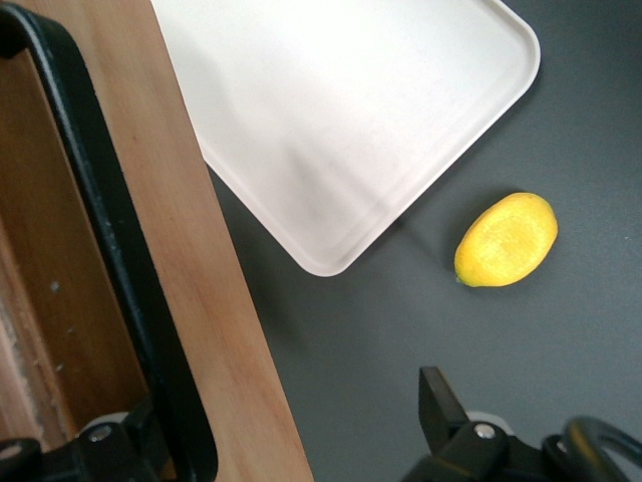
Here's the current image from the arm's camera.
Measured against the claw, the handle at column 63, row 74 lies left.
